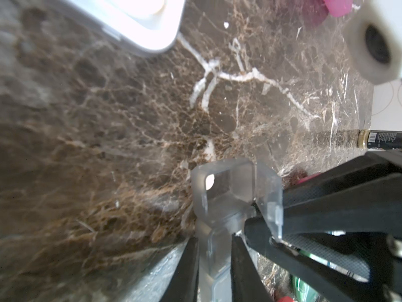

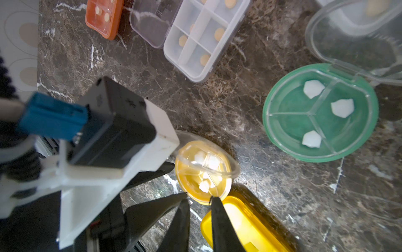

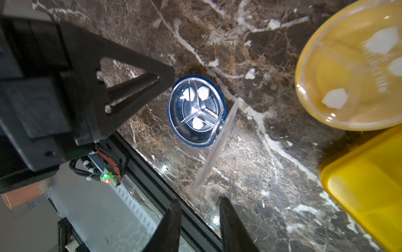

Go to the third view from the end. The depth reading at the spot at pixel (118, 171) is 8.1 cm.
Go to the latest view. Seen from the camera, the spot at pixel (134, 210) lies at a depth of 28.3 cm.
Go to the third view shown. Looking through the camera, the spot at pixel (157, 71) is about 11.9 cm away.
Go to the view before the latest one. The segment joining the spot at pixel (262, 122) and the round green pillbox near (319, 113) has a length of 4.8 cm.
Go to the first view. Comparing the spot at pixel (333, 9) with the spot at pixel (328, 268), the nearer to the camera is the spot at pixel (328, 268).
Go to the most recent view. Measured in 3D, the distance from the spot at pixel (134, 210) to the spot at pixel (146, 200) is 5.5 cm.
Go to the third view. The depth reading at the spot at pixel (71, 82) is 7.7 cm.
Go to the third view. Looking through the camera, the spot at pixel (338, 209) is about 12.9 cm away.
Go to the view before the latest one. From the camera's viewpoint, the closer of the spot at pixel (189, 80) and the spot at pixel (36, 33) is the spot at pixel (189, 80).
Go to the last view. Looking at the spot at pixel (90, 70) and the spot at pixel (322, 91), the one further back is the spot at pixel (322, 91).
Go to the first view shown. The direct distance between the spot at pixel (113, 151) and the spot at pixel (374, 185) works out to 11.7 cm.
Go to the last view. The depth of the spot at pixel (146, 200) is 25.6 cm.
